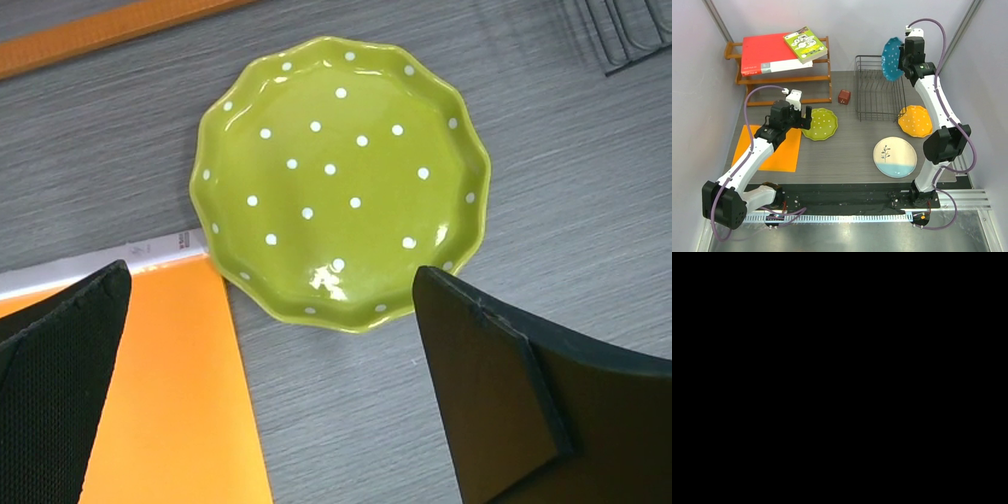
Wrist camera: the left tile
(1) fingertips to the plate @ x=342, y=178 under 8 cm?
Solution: Nope
